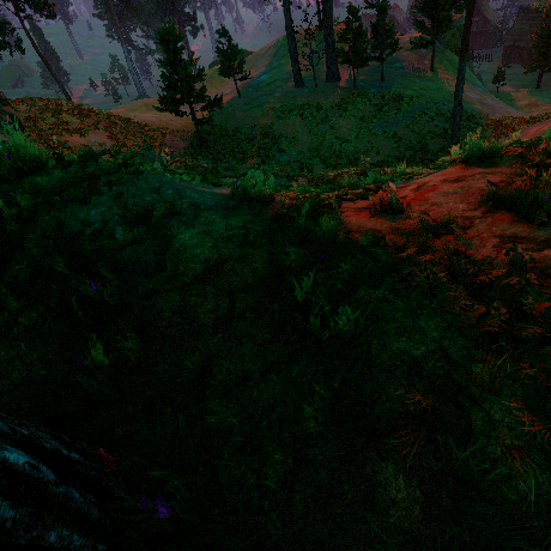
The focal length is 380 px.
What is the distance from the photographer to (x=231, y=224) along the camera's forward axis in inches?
152

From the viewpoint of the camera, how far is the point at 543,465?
5.94 feet

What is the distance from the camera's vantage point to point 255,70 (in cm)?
5524

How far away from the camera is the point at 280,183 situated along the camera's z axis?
1528cm

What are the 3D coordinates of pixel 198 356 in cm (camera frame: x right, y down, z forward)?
(-54, 58, 275)

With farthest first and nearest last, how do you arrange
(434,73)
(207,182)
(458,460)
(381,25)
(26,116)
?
(434,73)
(381,25)
(26,116)
(207,182)
(458,460)

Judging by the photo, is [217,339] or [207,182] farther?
[207,182]

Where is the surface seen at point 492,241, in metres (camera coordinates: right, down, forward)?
(2.02, -0.31, 3.42)

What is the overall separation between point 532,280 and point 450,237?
1.02 m

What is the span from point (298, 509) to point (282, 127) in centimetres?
3536

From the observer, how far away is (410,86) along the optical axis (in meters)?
36.3

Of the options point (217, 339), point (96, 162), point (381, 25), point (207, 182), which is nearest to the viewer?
point (217, 339)

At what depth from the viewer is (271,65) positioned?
170 ft

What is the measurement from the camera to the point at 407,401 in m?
2.06

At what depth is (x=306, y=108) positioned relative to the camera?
35107 millimetres

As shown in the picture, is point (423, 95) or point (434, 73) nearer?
point (423, 95)

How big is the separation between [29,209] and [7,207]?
0.29 m

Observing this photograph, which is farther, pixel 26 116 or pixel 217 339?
pixel 26 116

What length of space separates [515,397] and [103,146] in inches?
1186

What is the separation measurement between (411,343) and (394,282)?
2.25ft

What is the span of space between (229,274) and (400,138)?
31.3 m

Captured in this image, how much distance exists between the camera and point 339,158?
1181 inches

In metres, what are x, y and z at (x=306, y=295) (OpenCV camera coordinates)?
(0.21, 0.14, 2.60)
